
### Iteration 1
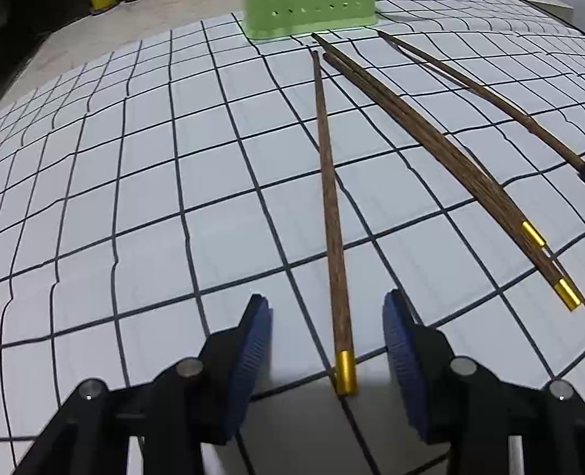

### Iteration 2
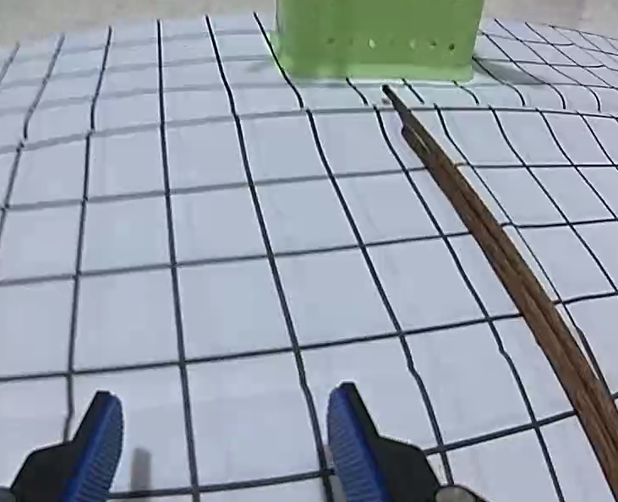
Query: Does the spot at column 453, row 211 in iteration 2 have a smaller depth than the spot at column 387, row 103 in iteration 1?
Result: No
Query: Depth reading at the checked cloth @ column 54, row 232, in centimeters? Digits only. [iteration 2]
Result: 21.0
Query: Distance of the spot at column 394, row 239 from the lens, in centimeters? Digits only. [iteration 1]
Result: 14.6
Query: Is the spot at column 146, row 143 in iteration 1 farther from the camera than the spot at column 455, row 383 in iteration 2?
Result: Yes
